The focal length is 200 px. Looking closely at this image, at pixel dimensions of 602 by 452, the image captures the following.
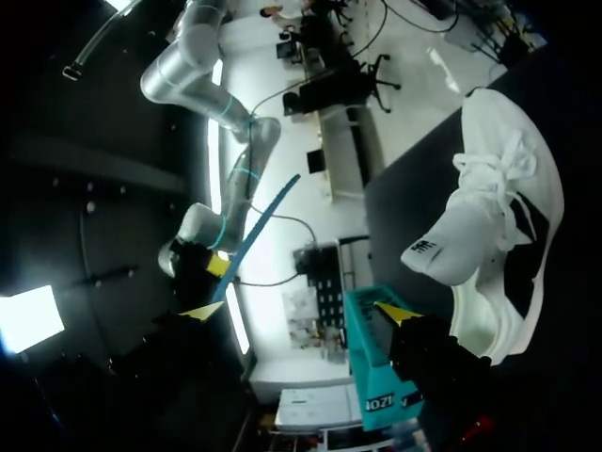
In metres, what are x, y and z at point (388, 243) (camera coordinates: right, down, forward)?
(0.281, 0.040, 0.596)

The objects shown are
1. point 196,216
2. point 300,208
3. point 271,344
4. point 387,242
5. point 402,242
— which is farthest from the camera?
point 271,344

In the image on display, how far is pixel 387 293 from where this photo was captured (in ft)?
1.898

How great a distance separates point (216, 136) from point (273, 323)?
3.504 metres

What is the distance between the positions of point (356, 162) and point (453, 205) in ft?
10.586

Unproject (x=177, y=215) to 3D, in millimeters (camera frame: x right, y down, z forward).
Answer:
(-2127, -272, 2925)

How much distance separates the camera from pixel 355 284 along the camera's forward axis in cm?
313.2

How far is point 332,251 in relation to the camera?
277.7 cm

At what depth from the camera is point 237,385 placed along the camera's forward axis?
112.19 inches

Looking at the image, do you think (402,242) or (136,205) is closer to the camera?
(402,242)

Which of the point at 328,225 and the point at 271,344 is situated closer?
the point at 328,225

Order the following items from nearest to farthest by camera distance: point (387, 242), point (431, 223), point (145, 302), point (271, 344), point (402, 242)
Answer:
point (431, 223)
point (402, 242)
point (387, 242)
point (145, 302)
point (271, 344)

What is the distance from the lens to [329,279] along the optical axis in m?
2.810

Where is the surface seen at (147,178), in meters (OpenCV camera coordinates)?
(-1.934, -0.659, 1.874)

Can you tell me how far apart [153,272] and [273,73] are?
4084 millimetres

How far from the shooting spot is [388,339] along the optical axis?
0.258 feet

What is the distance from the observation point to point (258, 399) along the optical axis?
2879 millimetres

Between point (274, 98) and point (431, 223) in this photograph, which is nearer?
point (431, 223)

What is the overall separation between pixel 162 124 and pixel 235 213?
11.323 feet

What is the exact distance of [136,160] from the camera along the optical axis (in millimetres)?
1960

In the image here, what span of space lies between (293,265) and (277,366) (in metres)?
2.160

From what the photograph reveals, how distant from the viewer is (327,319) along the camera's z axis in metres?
2.887

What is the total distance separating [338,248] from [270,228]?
113.8cm
